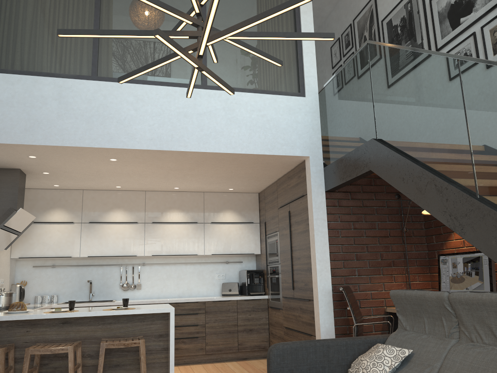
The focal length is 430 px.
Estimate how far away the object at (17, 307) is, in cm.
409.9
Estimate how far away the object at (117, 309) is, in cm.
411.6
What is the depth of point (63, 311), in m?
4.015
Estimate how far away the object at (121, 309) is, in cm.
407.8
